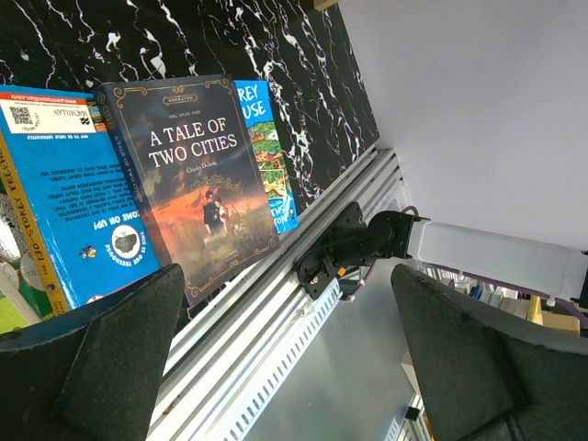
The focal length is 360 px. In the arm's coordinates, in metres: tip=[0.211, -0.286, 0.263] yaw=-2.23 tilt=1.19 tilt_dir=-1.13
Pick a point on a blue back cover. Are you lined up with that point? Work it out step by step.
Blue back cover: pixel (60, 147)
Spot straight below the gripper: (100, 264)
Error right in the image ≈ -0.034 m
Error up in the image ≈ 0.088 m
Image right, in the arm's axes = (cos(yaw), sin(yaw)) = (cos(-2.23), sin(-2.23)) = (-0.612, -0.790)
Image up, in the arm's axes = (-sin(yaw), cos(yaw)) = (0.790, -0.612)
Move = error right × image right + error up × image up = -0.034 × (-0.612, -0.790) + 0.088 × (0.790, -0.612) = (0.090, -0.027) m
Goal = tip + move = (0.211, -0.286) + (0.090, -0.027) = (0.301, -0.313) m
Distance to move = √(0.090² + (-0.027)²) = 0.094 m
Lined up (within 0.02 m)? 0.094 ≥ 0.02, so no
